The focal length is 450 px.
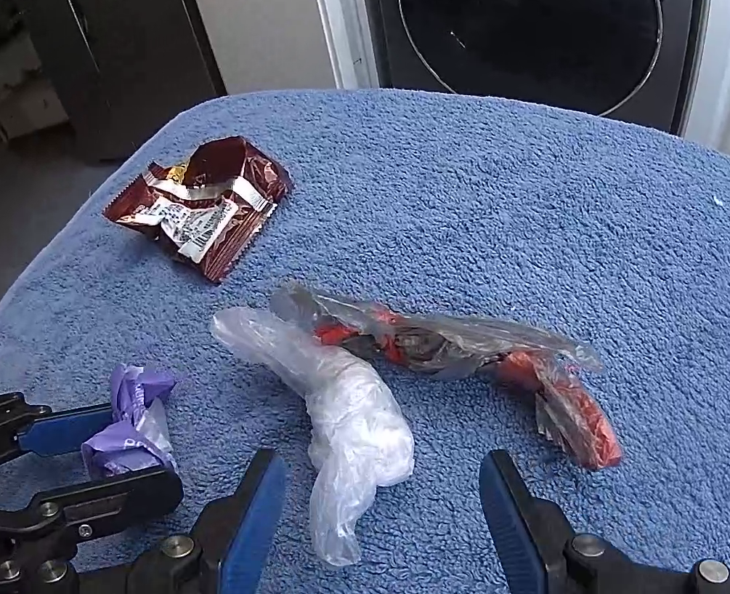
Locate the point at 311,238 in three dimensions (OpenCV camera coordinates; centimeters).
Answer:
(-2.8, -3.2, 23.8)

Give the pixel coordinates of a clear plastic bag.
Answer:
[347, 414]

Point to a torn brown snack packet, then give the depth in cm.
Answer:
[205,207], 26.9 cm

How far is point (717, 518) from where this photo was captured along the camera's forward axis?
10.9 cm

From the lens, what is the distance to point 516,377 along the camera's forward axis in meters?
0.148

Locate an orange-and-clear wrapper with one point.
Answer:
(463,363)

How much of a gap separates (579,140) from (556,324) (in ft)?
0.520

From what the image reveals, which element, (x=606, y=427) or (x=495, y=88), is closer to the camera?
(x=606, y=427)

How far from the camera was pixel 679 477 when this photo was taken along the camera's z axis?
4.85 inches

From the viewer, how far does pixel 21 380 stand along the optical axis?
217 mm

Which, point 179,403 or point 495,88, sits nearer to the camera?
point 179,403

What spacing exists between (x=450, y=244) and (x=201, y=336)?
0.130 m

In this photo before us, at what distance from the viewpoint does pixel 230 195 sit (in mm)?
247

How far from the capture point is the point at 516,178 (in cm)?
24.5

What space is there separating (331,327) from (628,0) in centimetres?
76.2

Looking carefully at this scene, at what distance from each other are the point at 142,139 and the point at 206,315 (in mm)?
1451

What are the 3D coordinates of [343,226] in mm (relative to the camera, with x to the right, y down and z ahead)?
(-11, -38, 240)

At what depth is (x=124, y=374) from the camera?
0.534 ft

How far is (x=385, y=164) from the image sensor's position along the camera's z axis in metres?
0.274

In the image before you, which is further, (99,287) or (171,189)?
(171,189)
